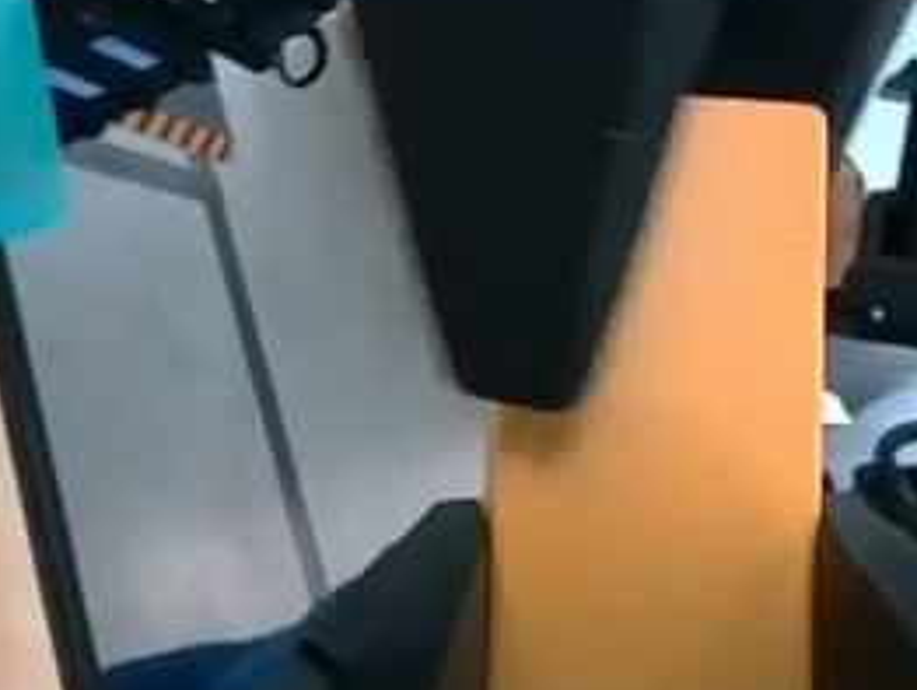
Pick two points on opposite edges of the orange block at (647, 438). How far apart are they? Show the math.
True size ≈ 3.0 cm
Opposite edges: (491, 437), (820, 441)
Size in the image = √((820 - 491)² + (441 - 437)²) = 329 px
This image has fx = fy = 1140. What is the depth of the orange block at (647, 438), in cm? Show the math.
Depth = focal length · true size / size in the image = 1140 · 3.0 / 329 = 10.4 cm
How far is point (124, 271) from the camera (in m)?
1.86
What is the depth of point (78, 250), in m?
1.78
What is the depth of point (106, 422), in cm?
170.0
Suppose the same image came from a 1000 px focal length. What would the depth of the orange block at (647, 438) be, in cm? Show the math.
Depth = focal length · true size / size in the image = 1000 · 3.0 / 329 = 9.1 cm
